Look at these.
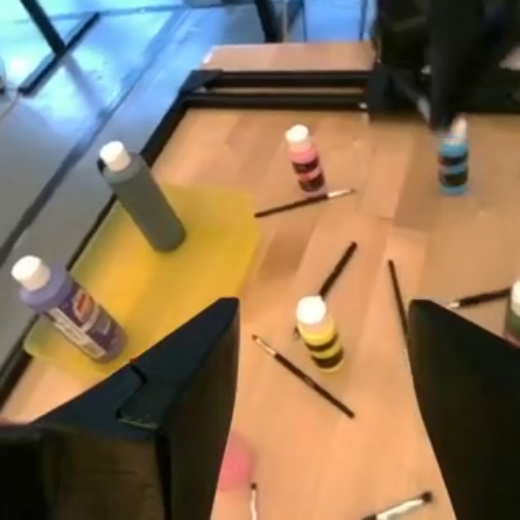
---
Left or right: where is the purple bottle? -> left
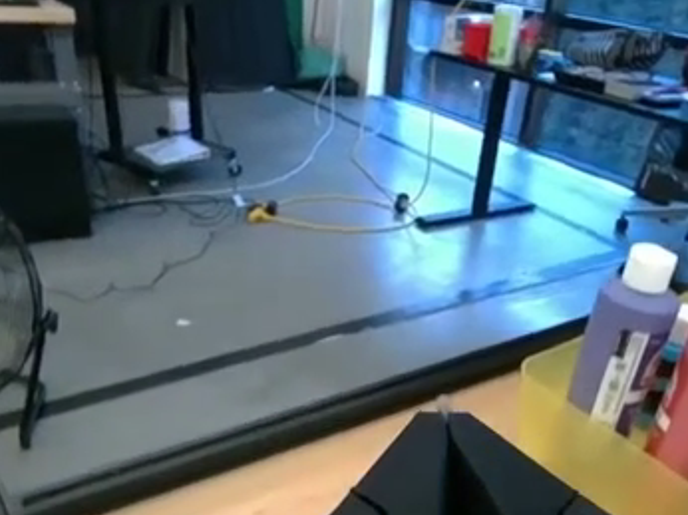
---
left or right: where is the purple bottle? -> right
